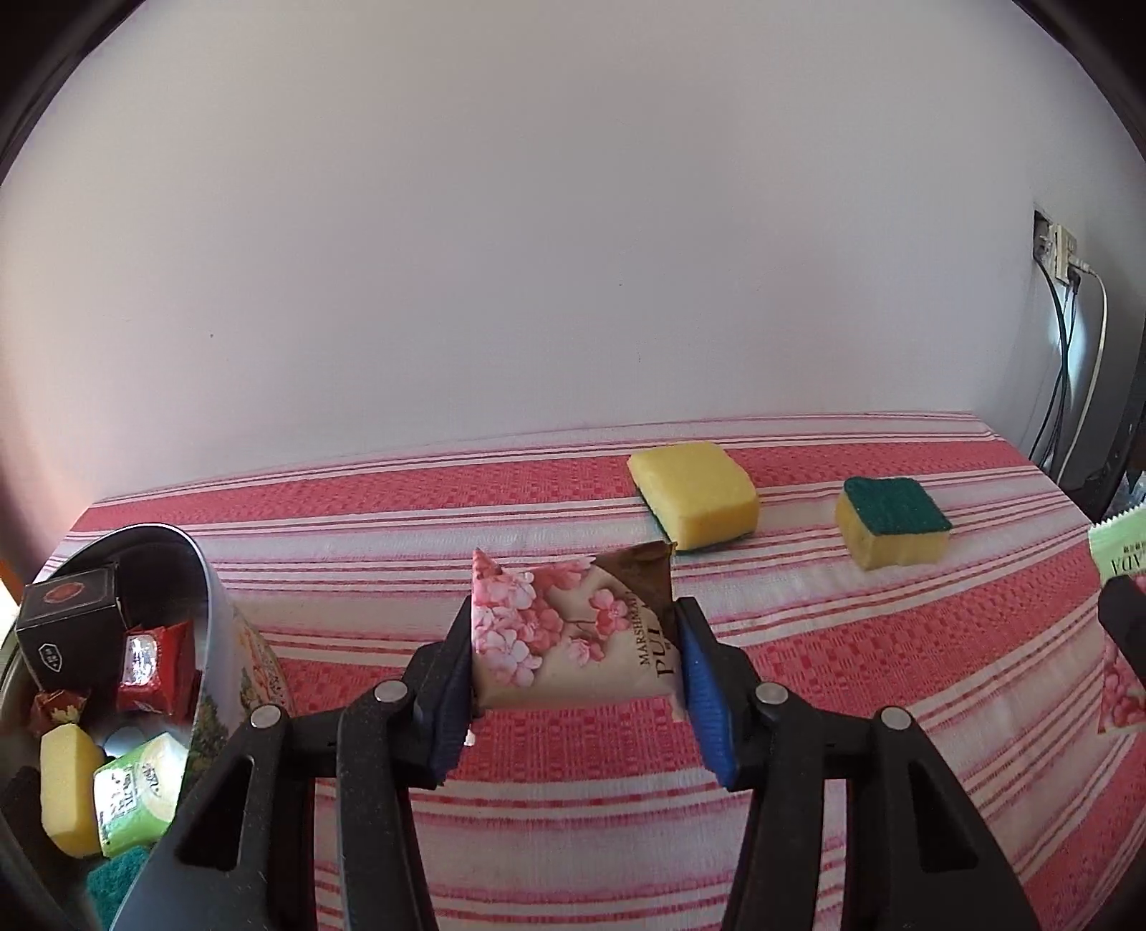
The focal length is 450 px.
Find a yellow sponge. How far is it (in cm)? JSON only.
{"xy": [698, 493], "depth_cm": 21.8}
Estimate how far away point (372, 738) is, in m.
0.06
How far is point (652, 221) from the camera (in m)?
0.27
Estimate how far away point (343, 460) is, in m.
0.31
